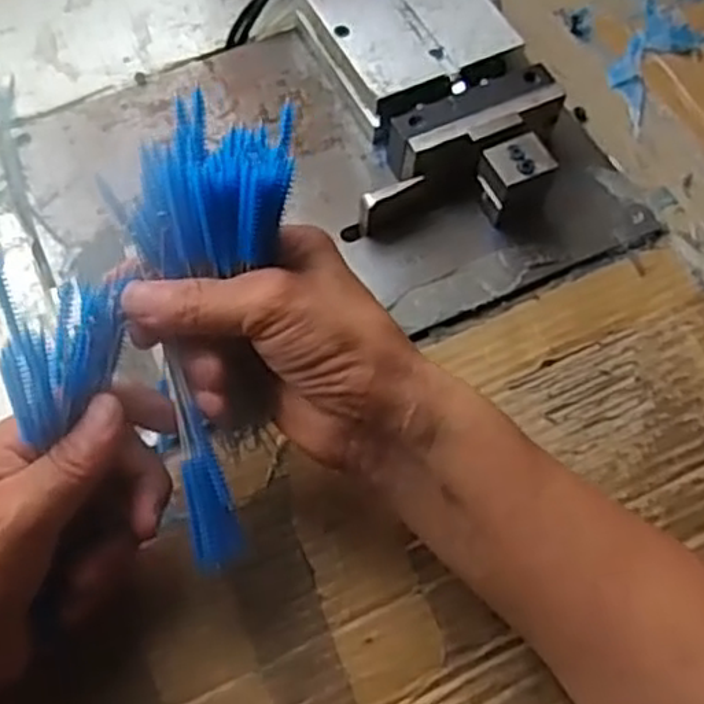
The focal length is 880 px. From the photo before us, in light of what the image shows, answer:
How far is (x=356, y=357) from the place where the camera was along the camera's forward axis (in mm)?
344

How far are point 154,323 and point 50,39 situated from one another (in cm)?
31.1

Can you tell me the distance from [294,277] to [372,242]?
0.146 metres

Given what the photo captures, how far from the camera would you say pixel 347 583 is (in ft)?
1.358

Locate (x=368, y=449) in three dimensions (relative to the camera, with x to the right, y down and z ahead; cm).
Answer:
(0.5, 3.8, 36.1)

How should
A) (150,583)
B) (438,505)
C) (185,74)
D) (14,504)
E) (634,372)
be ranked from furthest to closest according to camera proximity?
(185,74) → (634,372) → (150,583) → (438,505) → (14,504)

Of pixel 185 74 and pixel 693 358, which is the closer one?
pixel 693 358

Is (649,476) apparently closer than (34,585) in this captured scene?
No

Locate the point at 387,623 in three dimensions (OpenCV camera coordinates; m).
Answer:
(0.014, 0.118, 0.409)

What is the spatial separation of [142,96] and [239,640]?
0.319 meters

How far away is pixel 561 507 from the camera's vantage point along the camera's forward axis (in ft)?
1.159

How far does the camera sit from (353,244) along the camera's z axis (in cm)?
48.5

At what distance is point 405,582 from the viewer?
0.416m

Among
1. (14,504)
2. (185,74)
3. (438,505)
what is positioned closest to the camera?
(14,504)

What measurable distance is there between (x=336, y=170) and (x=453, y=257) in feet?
0.285

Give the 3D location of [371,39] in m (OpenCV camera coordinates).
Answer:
(0.011, -0.182, 0.497)

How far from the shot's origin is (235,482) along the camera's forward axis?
42.8 centimetres

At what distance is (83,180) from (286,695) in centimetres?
29.6

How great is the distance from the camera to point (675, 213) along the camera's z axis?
506 mm

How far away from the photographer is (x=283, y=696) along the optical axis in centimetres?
39.6

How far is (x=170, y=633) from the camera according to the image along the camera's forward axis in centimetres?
40.1

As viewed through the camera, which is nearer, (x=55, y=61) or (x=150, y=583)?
(x=150, y=583)

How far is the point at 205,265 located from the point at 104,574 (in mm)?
137
